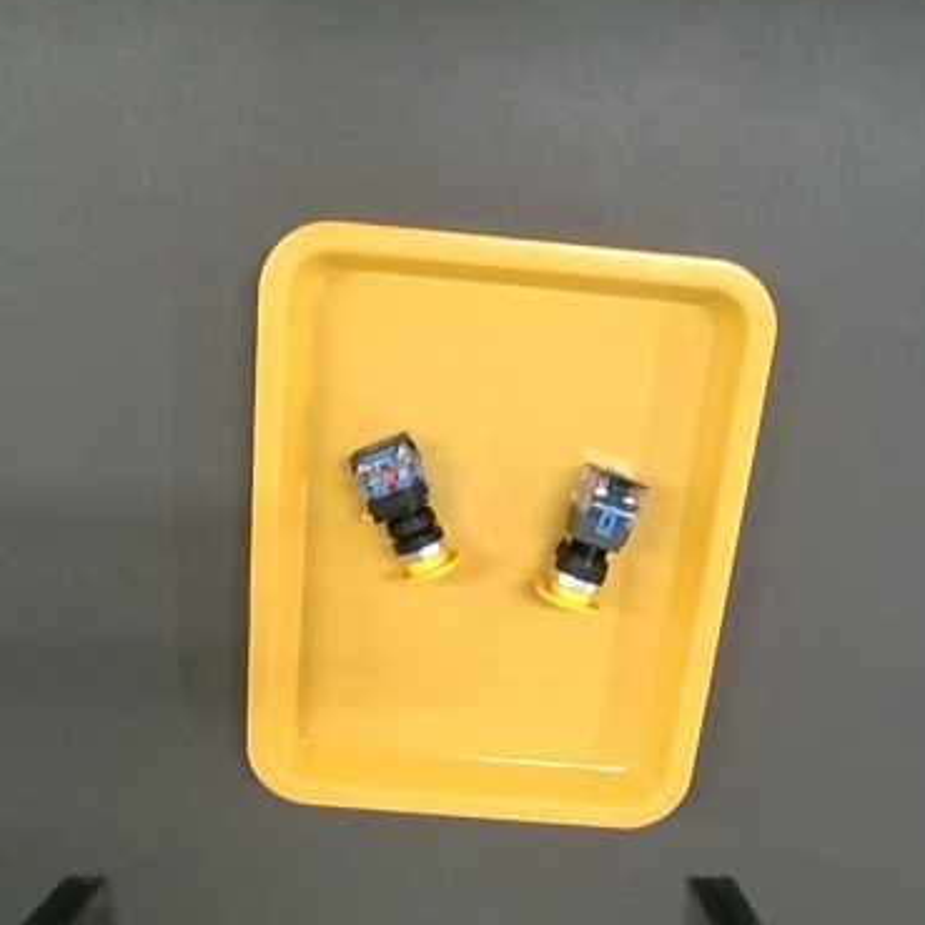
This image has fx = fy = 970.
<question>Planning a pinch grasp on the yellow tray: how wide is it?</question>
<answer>around 264 millimeters</answer>
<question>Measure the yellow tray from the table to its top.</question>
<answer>around 27 millimeters</answer>
